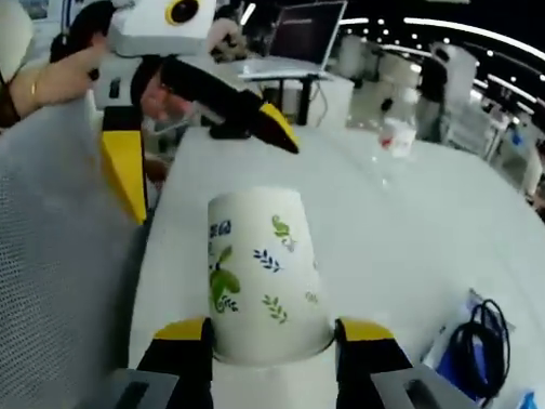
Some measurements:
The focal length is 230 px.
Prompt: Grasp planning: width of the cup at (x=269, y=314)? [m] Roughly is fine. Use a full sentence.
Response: The cup at (x=269, y=314) is roughly 0.05 m across.

